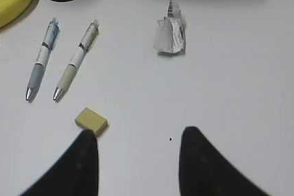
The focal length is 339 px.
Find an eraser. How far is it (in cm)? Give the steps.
Location: (91, 121)
Endpoints: (79, 114), (105, 130)
Size in pixels = √((105 − 79)² + (130 − 114)²) = 31 px
Real size ≈ 3.5 cm
Depth = focal length × real size ÷ size in pixels = 339 × 3.5 ÷ 31 = 38.3 cm
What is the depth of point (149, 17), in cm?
50.2
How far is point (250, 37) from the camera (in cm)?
46.8
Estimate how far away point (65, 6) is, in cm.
52.3
